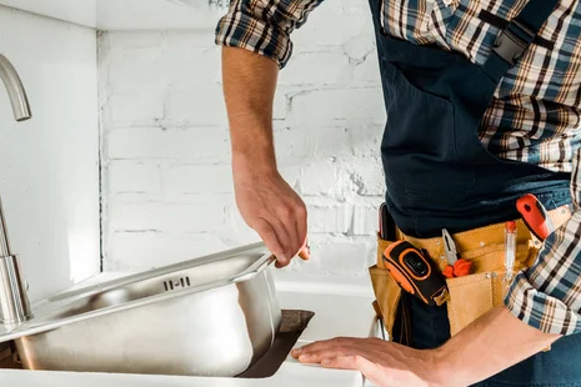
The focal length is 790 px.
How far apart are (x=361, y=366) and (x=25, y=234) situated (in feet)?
2.64

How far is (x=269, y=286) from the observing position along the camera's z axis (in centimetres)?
128

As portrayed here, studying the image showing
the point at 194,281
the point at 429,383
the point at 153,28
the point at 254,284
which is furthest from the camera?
the point at 153,28

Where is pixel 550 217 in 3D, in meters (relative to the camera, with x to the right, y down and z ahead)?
(0.34, 0.03, 1.04)

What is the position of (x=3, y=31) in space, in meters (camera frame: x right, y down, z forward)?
(-0.52, -0.29, 1.44)

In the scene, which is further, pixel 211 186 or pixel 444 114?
pixel 211 186

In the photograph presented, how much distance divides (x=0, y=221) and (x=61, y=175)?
404mm

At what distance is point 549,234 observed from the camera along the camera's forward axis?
40.2 inches

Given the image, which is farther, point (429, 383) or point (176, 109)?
point (176, 109)

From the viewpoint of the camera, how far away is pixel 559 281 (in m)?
0.92

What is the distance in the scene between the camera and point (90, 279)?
6.05 feet

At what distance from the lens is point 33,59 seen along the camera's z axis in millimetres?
1561

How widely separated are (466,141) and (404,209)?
195 mm

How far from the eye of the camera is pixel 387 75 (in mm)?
1206

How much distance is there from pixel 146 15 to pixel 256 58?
0.39 meters

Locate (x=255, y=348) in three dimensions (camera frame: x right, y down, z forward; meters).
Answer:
(-0.05, 0.23, 1.19)

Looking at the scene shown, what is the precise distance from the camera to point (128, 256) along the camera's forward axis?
1.90 m

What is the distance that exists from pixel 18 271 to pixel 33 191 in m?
0.29

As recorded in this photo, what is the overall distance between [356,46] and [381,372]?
0.93 metres

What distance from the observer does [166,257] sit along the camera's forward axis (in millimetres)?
1889

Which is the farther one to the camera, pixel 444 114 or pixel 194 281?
pixel 194 281

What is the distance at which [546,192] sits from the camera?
1096mm

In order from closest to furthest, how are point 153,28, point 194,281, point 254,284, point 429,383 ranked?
point 429,383 < point 254,284 < point 194,281 < point 153,28
